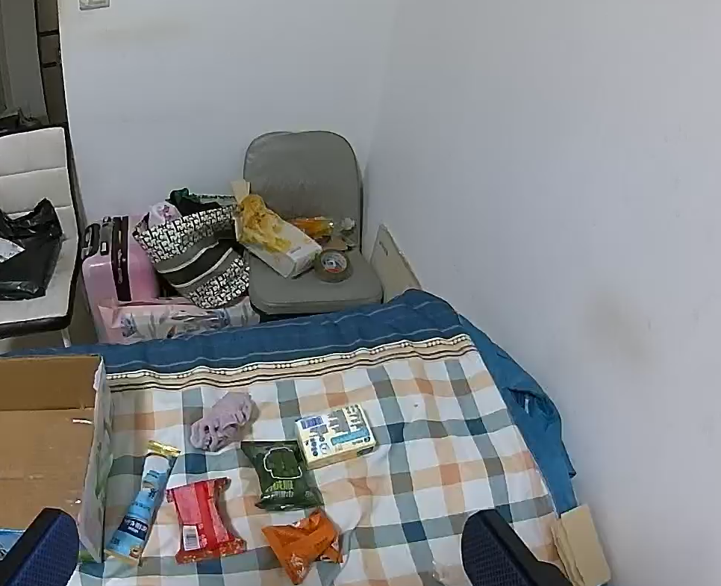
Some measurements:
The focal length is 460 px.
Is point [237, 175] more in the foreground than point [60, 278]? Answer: nope
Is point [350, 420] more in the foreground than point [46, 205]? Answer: yep
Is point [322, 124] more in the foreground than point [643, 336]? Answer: nope
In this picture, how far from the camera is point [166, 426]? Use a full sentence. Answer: The camera sees point [166, 426] at a depth of 58 centimetres.
